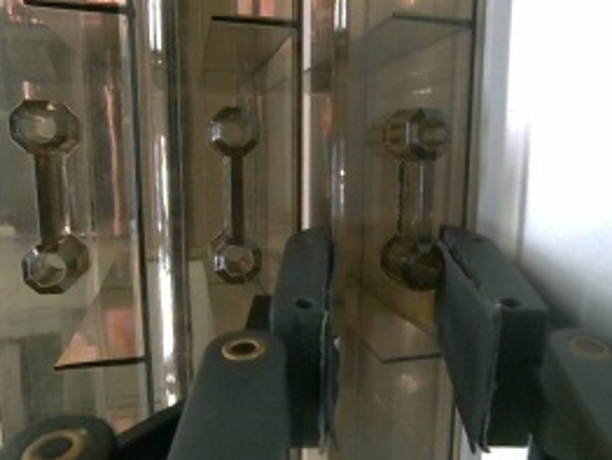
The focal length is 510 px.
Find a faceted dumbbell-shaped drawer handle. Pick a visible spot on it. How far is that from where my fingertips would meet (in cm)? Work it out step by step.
Where the fingertips would meet: pixel (375, 274), depth ≈ 11.4 cm
Faceted dumbbell-shaped drawer handle: pixel (45, 124), depth ≈ 7.8 cm
Ahead = object depth − fingertip depth = 7.8 − 11.4 = -3.6 cm
Right of the fingertips ≈ -5.4 cm
Down from the fingertips ≈ -2.5 cm
Total distance = √(ahead² + right² + down²) = √((-3.6)² + (-5.4)² + (-2.5)²) = 7.0 cm
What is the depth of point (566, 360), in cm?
6.3
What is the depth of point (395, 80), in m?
0.095
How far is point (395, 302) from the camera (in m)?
0.098
